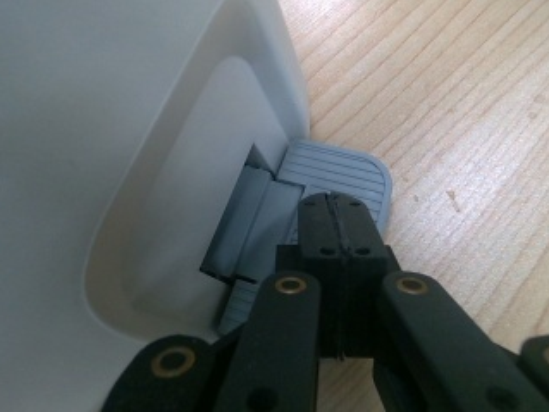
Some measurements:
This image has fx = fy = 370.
Depth-wise, of pixel (493, 26) and pixel (327, 238), the nearer is pixel (327, 238).
Of pixel (169, 50) and pixel (274, 97), the one in front from the camera's view is pixel (169, 50).
The vector from pixel (327, 238) to pixel (475, 235) has a length of 57 mm.
The 3D distance between pixel (493, 26) and pixel (169, 50) comes to 128 mm.
In camera coordinates, pixel (437, 104) has a depth of 130 mm.
The direct distance between pixel (425, 68) and pixel (274, 97) works out to 66 mm.
The depth of pixel (475, 235) is 110 mm.
In this image, the depth of pixel (425, 68) is roughly 137 mm.
